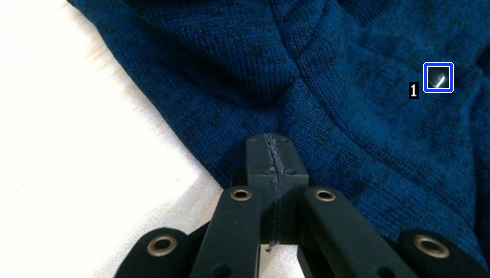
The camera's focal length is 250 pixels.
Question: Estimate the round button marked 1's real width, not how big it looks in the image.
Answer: 14 millimetres

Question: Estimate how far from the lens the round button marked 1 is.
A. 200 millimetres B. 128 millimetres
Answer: B

